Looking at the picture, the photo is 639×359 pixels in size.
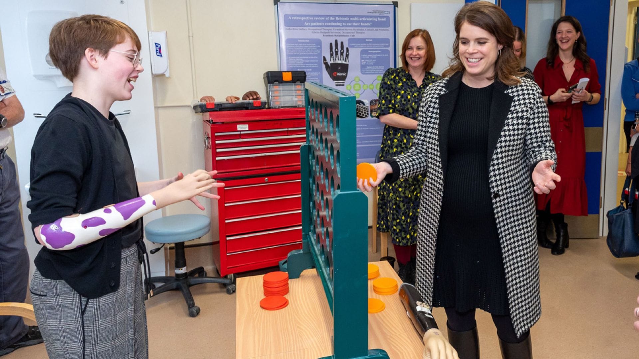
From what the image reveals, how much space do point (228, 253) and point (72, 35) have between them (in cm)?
228

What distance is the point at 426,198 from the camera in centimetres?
184

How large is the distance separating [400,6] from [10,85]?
10.0 feet

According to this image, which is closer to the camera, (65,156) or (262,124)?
(65,156)

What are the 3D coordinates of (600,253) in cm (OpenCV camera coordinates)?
(222, 59, 387)

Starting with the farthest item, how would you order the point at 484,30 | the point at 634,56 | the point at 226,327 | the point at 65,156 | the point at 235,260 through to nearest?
1. the point at 634,56
2. the point at 235,260
3. the point at 226,327
4. the point at 484,30
5. the point at 65,156

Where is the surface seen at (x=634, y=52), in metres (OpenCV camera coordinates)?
(4.78, -1.93, 7.43)

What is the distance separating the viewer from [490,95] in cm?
170

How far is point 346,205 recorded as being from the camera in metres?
1.04

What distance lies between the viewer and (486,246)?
1712mm

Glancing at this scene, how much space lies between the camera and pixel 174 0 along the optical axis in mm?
3729

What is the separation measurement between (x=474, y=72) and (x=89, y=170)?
4.05 feet

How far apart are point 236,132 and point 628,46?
22.9 ft

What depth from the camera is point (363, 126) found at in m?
4.31

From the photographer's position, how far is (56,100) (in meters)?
3.17

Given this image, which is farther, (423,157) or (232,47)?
(232,47)

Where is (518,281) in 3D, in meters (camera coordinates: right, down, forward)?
(0.68, 0.35, 1.68)

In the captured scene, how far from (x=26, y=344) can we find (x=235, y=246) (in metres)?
1.33

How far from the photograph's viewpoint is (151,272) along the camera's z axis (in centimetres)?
356

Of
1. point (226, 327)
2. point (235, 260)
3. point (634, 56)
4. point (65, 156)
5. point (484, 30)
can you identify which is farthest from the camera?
point (634, 56)

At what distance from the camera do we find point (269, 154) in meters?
3.41

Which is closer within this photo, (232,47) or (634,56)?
(232,47)

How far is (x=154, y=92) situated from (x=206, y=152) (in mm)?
645
